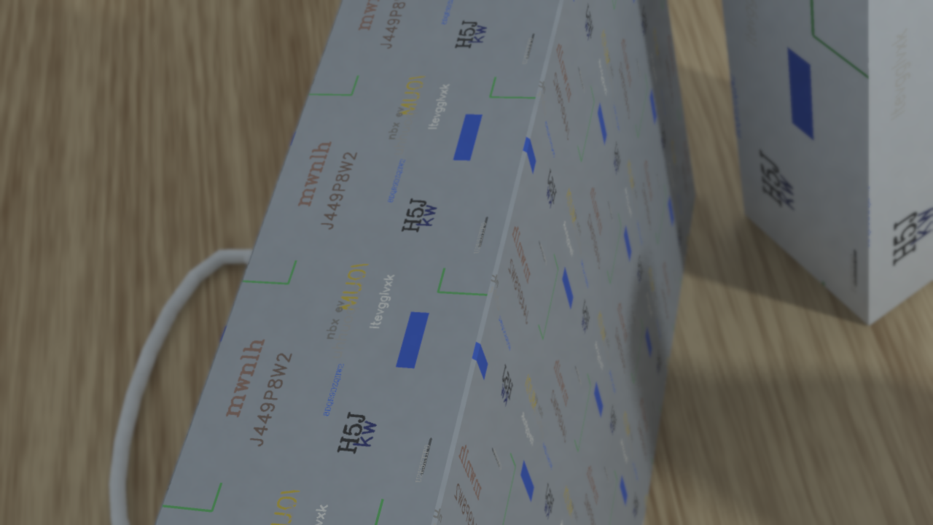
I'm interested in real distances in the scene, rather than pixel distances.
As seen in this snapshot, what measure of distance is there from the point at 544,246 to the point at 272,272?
0.067m

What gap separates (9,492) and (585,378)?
270 mm

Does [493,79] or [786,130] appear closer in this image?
[493,79]

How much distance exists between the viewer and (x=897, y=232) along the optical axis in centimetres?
50.1

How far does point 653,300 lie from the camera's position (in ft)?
1.654

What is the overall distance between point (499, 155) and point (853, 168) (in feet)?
0.585

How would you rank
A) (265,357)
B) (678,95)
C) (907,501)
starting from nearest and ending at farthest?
(265,357) → (907,501) → (678,95)

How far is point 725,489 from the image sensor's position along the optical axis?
508 millimetres

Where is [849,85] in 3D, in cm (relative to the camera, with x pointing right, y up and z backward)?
(11.4, 5.3, -44.4)

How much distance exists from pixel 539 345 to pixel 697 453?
7.08 inches

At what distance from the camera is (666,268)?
527mm

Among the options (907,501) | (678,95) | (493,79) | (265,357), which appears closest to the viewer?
(265,357)

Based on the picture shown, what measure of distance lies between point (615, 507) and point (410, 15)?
17.2cm

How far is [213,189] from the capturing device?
2.108 ft

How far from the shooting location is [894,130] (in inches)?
18.06

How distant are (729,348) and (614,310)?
114 mm

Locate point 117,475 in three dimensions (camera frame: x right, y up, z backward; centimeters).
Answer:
(-13.0, -7.9, -55.8)

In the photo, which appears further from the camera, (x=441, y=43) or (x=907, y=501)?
(x=907, y=501)

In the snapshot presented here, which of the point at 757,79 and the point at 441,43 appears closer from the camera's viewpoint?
the point at 441,43

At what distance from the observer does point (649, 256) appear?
19.43 inches

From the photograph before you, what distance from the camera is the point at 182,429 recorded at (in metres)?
0.572

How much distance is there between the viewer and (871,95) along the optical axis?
439mm

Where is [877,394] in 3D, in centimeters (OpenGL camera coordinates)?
(14.2, -4.6, -51.7)
